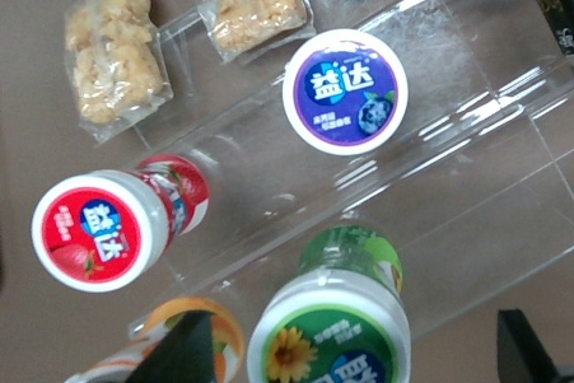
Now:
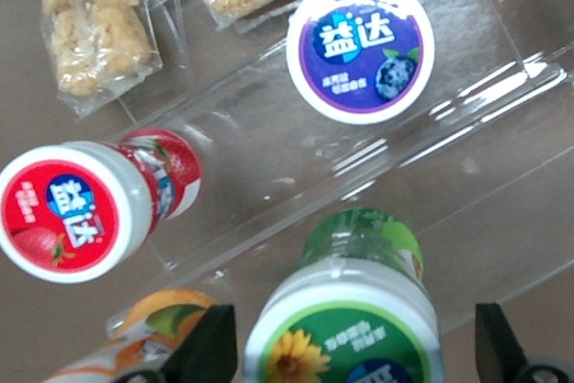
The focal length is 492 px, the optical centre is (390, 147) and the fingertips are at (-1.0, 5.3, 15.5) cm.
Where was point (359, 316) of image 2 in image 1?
[340, 315]
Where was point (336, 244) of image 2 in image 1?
[327, 257]
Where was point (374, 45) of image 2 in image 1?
[357, 89]
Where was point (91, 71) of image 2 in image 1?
[109, 102]
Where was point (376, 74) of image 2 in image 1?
[358, 113]
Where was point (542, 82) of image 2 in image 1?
[503, 115]
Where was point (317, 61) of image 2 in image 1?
[308, 103]
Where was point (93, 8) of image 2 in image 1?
[112, 45]
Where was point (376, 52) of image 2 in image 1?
[358, 95]
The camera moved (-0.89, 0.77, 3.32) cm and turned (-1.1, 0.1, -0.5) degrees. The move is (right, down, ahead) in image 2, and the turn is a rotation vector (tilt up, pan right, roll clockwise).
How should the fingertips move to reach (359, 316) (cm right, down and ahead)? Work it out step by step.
Match in image 1: (340, 315)
Lens distortion: small
Without the rotation = (340, 315) rotated by (1.1, -0.1, 0.5) degrees = (338, 304)
Parallax in x = 338 - 359 = -21 px
Pixels from centre = 338 - 390 = -52 px
Depth = (focal length * move right - pixels from centre * move ahead) / parallax = (492 * (-0.89) - (-52) * 3.32) / (-21) = (-437.88 - (-172.64)) / (-21) = -265.24 / (-21) = 12.6 cm
Right of the camera = (x - centre x) * depth / focal length = (359 - 390) * 12.6 / 492 = -0.8 cm
Down from the camera = (y - centre y) * depth / focal length = (316 - 147) * 12.6 / 492 = 4.3 cm
From the fingertips = (right, down, depth) - fingertips = (-0.8, 4.3, 12.6) - (-1.0, 5.3, 15.5) = (0.2, -1.0, -2.9) cm
Would the fingertips close on that exact spot? maybe
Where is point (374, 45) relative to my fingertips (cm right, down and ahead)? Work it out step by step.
Match in image 1: (357, 89)
Lens distortion: small
Without the rotation = (357, 89) rotated by (1.1, -0.1, 0.5) degrees = (357, 79)
Parallax in y = 79 - 45 = 34 px
Pixels from centre = 79 - 147 = -68 px
Depth = (focal length * move down - pixels from centre * move ahead) / parallax = (492 * 0.77 - (-68) * 3.32) / 34 = (378.84 - (-225.76)) / 34 = 604.6 / 34 = 17.8 cm
Right of the camera = (x - centre x) * depth / focal length = (374 - 390) * 17.8 / 492 = -0.6 cm
Down from the camera = (y - centre y) * depth / focal length = (45 - 147) * 17.8 / 492 = -3.7 cm
From the fingertips = (right, down, depth) - fingertips = (-0.6, -3.7, 17.8) - (-1.0, 5.3, 15.5) = (0.4, -9.0, 2.3) cm
Would the fingertips close on that exact spot? no
